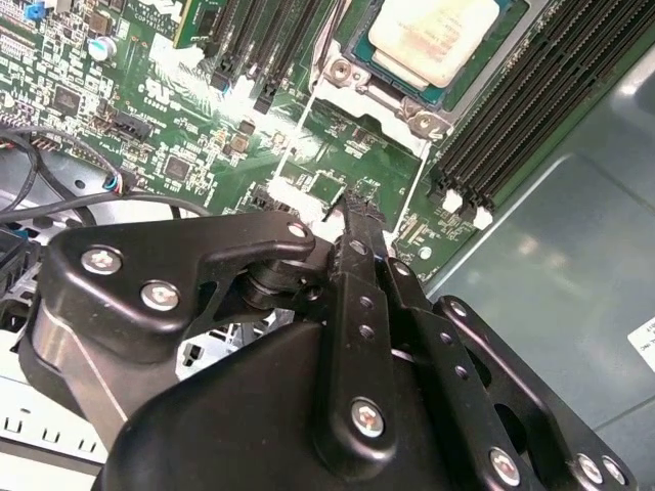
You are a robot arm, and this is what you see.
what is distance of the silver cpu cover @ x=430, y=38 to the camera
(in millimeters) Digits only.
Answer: 169
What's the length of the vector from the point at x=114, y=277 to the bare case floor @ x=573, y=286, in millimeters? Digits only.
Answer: 168
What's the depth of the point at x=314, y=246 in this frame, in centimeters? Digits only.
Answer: 11.6
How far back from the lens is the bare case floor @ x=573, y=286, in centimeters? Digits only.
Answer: 16.5
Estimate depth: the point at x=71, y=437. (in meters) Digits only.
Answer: 0.216
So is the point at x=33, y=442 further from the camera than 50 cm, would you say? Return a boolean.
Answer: false
